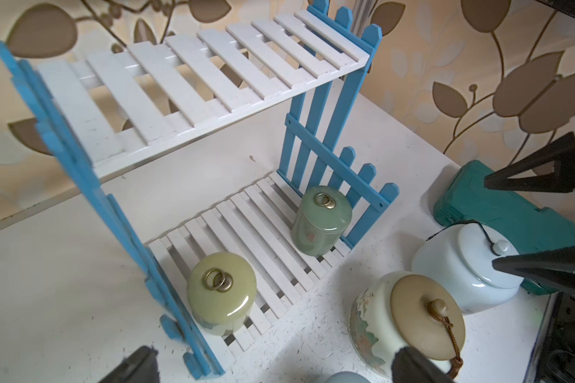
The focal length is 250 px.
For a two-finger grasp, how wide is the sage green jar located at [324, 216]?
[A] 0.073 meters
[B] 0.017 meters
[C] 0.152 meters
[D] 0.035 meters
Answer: A
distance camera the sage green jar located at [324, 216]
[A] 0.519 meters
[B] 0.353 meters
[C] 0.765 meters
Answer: B
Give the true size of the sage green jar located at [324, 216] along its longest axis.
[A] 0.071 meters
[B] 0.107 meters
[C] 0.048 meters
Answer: B
